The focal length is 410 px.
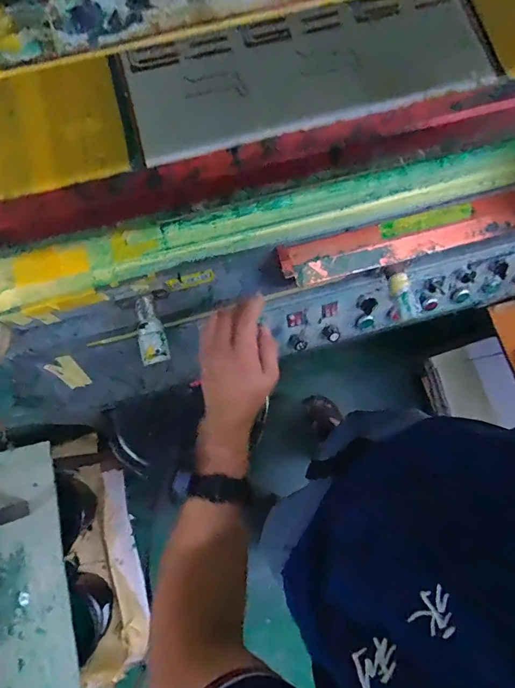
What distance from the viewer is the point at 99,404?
2.322 feet

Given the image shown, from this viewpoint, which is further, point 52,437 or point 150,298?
point 52,437

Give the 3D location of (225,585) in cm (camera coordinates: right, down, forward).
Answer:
(-2.8, 20.9, 35.6)

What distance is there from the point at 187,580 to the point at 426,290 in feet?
1.816

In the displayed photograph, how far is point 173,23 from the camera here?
0.145 meters

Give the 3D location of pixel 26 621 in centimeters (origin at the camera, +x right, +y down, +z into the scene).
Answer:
(-41.5, 49.8, 73.9)

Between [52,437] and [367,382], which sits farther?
[367,382]

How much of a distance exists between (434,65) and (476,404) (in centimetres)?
94.9

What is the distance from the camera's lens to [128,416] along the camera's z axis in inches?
30.75

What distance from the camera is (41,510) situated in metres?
0.774

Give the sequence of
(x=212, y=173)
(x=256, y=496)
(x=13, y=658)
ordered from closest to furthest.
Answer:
1. (x=212, y=173)
2. (x=13, y=658)
3. (x=256, y=496)

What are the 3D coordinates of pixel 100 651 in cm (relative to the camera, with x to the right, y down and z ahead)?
(-41.8, 82.0, 109.9)

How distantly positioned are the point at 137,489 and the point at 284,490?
20.01 inches

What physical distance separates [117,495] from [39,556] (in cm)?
51.7

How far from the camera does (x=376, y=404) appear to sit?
137.4cm

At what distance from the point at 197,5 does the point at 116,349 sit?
0.547 metres

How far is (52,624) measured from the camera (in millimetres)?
743

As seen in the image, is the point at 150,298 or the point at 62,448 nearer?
the point at 150,298

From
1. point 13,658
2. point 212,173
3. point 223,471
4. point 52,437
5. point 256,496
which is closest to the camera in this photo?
point 212,173

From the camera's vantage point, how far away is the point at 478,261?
66.4 centimetres

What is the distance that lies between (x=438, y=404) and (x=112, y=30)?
4.282 feet

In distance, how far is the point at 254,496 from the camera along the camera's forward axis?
134.3cm

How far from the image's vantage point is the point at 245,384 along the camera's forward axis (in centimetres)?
45.4
